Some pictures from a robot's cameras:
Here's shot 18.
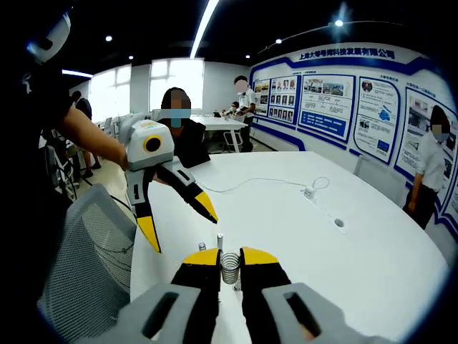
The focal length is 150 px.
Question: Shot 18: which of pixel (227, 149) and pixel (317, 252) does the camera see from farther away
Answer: pixel (227, 149)

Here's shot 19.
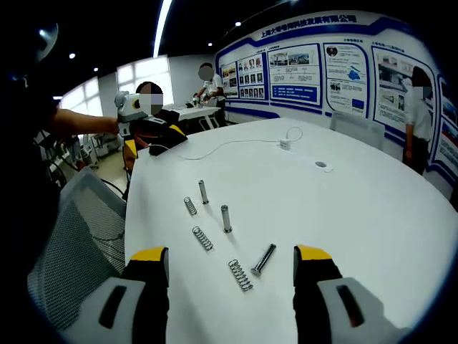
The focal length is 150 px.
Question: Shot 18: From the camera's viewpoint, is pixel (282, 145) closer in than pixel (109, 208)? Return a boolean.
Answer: false

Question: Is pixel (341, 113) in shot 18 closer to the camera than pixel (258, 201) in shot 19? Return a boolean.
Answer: false

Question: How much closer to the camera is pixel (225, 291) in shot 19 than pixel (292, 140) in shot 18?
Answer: 2.76 metres

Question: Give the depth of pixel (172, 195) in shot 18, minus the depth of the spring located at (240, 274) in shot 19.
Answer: 0.31 metres

